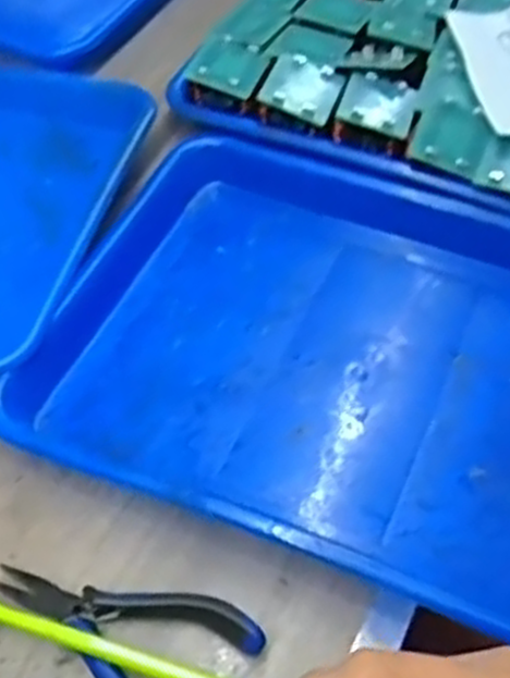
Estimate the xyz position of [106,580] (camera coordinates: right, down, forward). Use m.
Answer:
(-0.070, 0.114, 0.402)

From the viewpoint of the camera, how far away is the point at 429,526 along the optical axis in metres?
0.419

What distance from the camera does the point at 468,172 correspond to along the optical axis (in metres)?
0.529

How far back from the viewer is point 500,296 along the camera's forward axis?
51.6cm

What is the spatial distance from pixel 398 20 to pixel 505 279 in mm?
221

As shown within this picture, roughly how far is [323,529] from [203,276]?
18.8cm

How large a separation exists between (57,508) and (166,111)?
1.014 ft

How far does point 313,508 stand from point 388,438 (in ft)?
0.198

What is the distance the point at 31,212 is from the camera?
0.551 m

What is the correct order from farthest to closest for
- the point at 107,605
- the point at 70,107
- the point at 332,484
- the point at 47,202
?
the point at 70,107, the point at 47,202, the point at 332,484, the point at 107,605

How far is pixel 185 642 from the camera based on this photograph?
0.385 meters

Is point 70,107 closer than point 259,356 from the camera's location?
No

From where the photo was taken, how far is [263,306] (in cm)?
52.0

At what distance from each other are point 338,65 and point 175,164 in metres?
0.130

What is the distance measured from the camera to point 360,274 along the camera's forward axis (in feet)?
1.754

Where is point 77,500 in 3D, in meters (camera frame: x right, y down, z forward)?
(-0.089, 0.082, 0.434)

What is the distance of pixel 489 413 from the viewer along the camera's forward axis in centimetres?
45.6

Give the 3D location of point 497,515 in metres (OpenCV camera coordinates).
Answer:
(0.120, 0.088, 0.422)

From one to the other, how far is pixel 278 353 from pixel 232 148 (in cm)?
14.6

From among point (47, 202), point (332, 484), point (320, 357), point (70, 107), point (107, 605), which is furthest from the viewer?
point (70, 107)

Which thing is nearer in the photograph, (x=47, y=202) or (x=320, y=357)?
(x=320, y=357)

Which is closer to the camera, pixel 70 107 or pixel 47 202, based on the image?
pixel 47 202

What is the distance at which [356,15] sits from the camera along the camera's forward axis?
630mm
